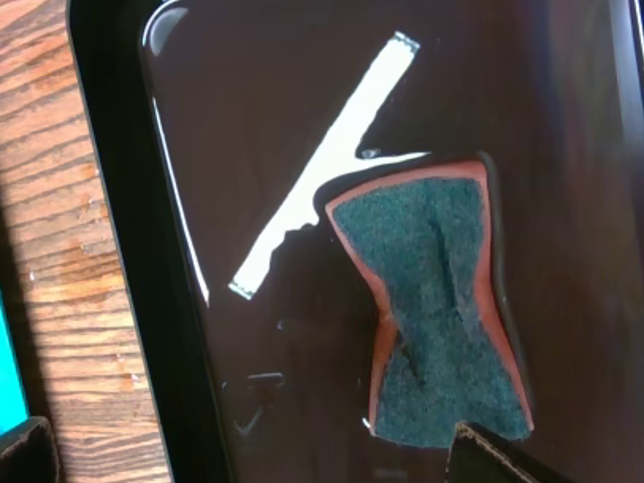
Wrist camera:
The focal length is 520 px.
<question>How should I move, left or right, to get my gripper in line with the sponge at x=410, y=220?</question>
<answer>Pretty sure it's right.</answer>
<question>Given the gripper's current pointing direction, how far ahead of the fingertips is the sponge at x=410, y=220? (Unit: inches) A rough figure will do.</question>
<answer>3 in ahead.</answer>
